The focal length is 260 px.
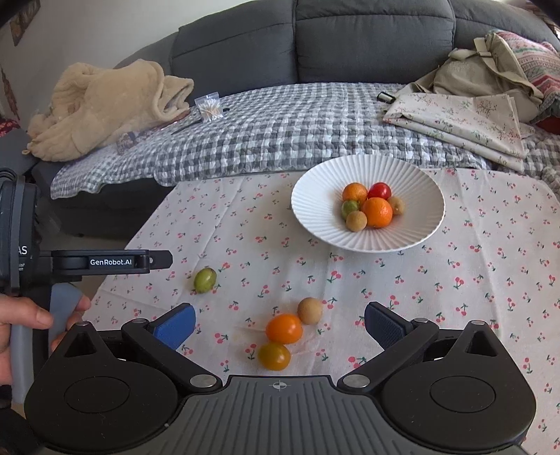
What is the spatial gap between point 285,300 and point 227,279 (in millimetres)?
92

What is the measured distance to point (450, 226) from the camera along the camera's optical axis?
315 mm

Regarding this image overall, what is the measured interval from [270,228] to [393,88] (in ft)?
2.10

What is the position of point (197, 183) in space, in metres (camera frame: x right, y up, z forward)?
(-0.187, 0.131, 0.556)

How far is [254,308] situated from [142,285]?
200 mm

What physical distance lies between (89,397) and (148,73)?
50.75 inches

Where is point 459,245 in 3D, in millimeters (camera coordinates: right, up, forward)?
(238, -4, 290)

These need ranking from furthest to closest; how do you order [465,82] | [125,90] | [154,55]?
[154,55], [125,90], [465,82]

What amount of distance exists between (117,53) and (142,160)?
1213 mm

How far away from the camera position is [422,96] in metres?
0.50

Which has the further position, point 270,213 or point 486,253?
point 270,213

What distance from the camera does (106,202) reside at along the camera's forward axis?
788 millimetres

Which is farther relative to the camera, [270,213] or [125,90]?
[125,90]

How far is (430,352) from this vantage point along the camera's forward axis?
0.07m

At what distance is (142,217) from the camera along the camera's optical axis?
0.77 m

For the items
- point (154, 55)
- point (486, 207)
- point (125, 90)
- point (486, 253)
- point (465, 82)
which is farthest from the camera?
point (154, 55)

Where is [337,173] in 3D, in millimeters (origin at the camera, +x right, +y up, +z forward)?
(92, 111, 406)

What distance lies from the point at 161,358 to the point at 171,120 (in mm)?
1059

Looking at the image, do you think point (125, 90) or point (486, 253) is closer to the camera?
point (486, 253)

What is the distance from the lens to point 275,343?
24.4cm

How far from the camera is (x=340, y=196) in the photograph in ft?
1.27

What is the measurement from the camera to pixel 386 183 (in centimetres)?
38.1

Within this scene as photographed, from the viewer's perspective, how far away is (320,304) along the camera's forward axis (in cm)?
27.0
